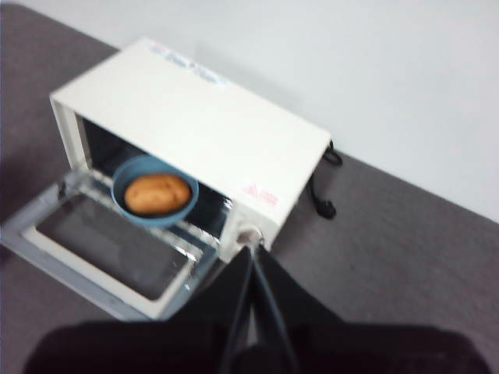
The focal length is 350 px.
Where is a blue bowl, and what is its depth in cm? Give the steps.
Location: (143, 165)
Edges: (113, 174), (189, 212)
Span in the image = √((189 − 113)² + (212 − 174)²) = 85 px
Real span ≈ 11.7 cm
Distance from the camera = focal length × real span ÷ span in the image = 350 × 11.7 ÷ 85 = 48.2 cm
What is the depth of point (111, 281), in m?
0.515
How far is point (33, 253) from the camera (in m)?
0.538
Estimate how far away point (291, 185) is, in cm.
47.9
